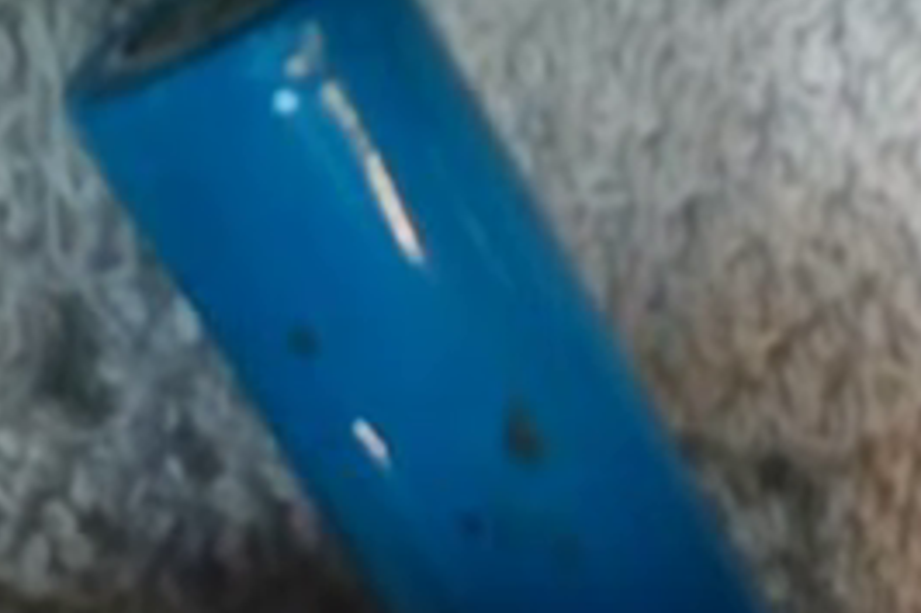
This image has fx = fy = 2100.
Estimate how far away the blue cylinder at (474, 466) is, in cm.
10.2
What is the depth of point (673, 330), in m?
0.12
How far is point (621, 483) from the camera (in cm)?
10.4
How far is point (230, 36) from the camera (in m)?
0.10
